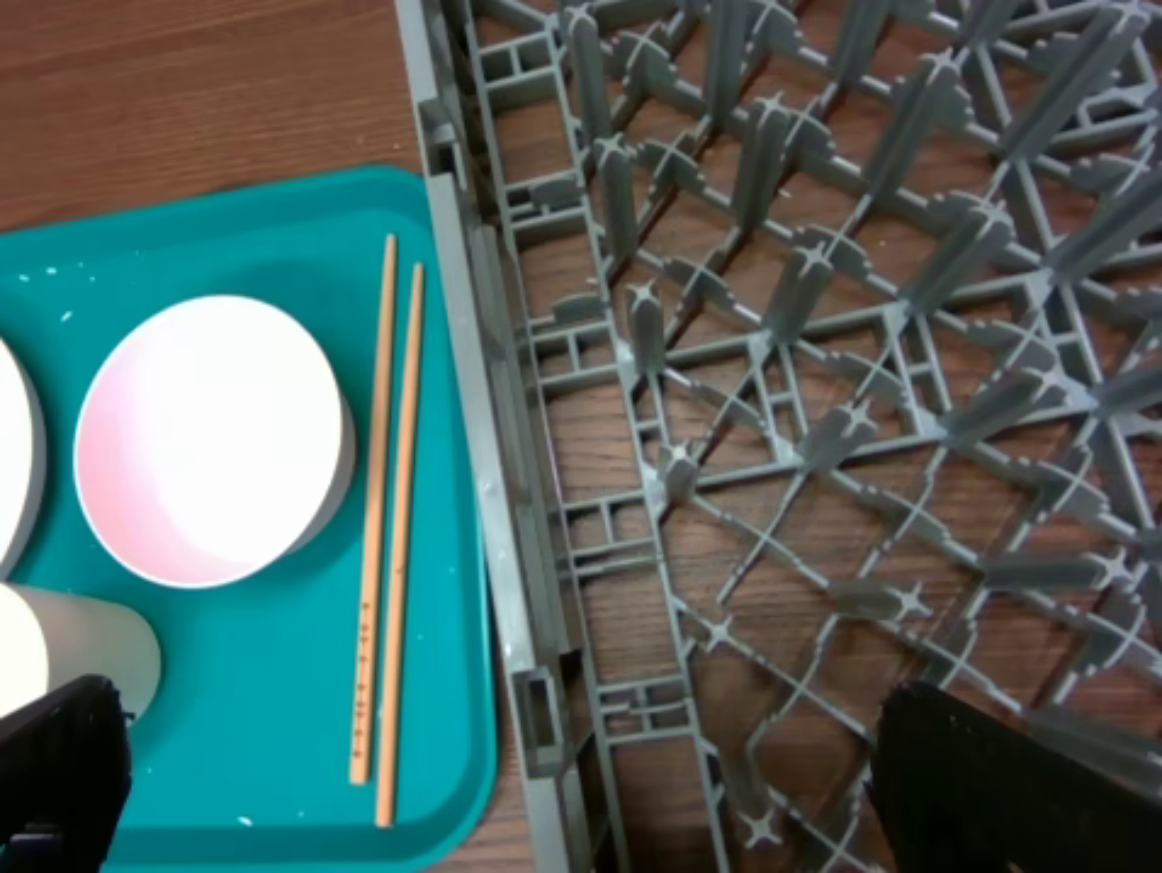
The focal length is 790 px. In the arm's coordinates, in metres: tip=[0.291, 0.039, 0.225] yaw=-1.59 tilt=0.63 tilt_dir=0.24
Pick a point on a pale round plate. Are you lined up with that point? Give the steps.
Pale round plate: at (217, 424)
Where the gripper would land if it went straight down: (606, 621)
Error right in the picture ~ -0.175 m
Error up in the picture ~ 0.084 m
Picture right, in the arm's axes = (cos(yaw), sin(yaw)) = (cos(-1.59), sin(-1.59)) = (-0.019, -1.000)
Picture up, in the arm's axes = (-sin(yaw), cos(yaw)) = (1.000, -0.019)
Move = error right * picture right + error up * picture up = -0.175 * (-0.019, -1.000) + 0.084 * (1.000, -0.019) = (0.087, 0.173) m
Goal = tip + move = (0.291, 0.039) + (0.087, 0.173) = (0.378, 0.212) m
Length of the move = sqrt(0.087**2 + 0.173**2) = 0.194 m
Lined up (within 0.02 m)? 0.194 >= 0.02, so no
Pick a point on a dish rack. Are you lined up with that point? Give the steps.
Dish rack: at (859, 237)
Where the gripper would land if it went straight down: (606, 621)
Error right in the picture ~ 0.107 m
Error up in the picture ~ 0.158 m
Picture right, in the arm's axes = (cos(yaw), sin(yaw)) = (cos(-1.59), sin(-1.59)) = (-0.019, -1.000)
Picture up, in the arm's axes = (-sin(yaw), cos(yaw)) = (1.000, -0.019)
Move = error right * picture right + error up * picture up = 0.107 * (-0.019, -1.000) + 0.158 * (1.000, -0.019) = (0.156, -0.110) m
Goal = tip + move = (0.291, 0.039) + (0.156, -0.110) = (0.447, -0.071) m
Length of the move = sqrt(0.156**2 + (-0.110)**2) = 0.191 m
Lined up (within 0.02 m)? 0.191 >= 0.02, so no
